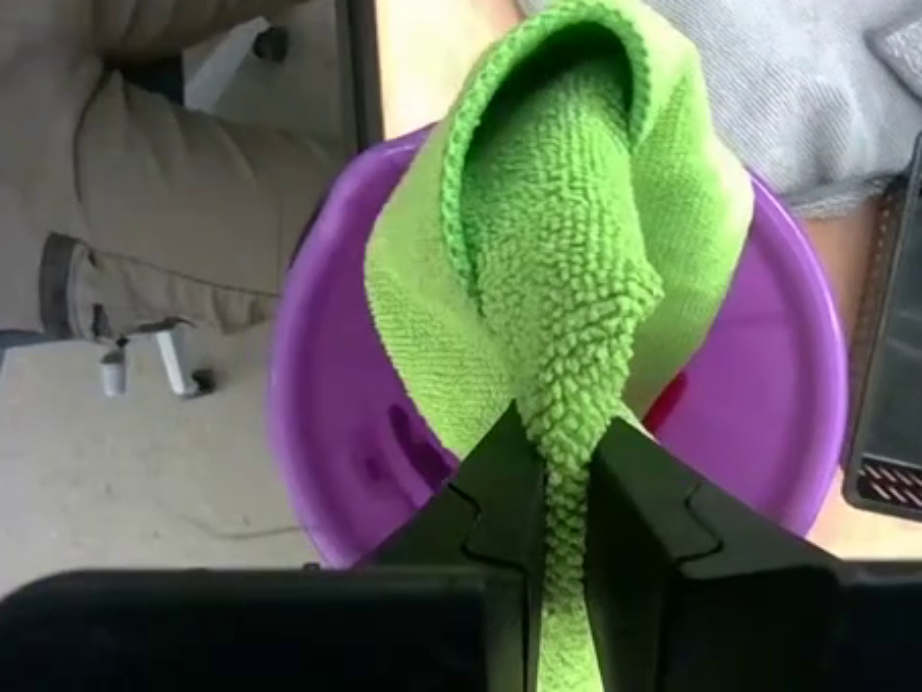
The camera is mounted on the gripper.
The forward offset of the purple bucket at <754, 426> from the gripper's fingertips along the gripper's axis is 8 centimeters.
To be aimed dead at the grey cloth at <843, 41>, I should move in my camera view up.
The distance from the fingertips to the green cloth at <554, 247> is 3 centimeters.
